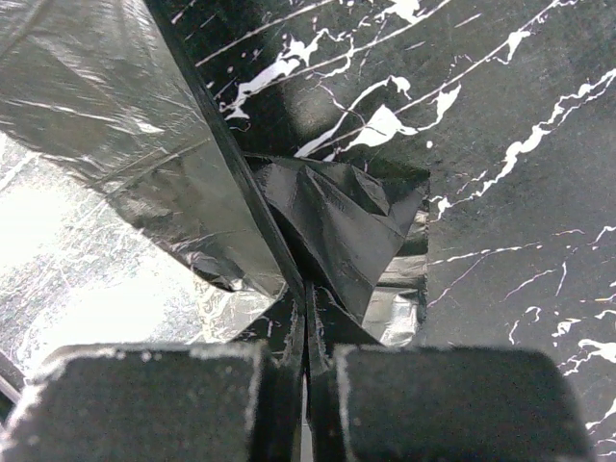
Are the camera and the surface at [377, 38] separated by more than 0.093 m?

yes

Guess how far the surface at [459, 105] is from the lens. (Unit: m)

0.160

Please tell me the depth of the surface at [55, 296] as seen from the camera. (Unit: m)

0.211

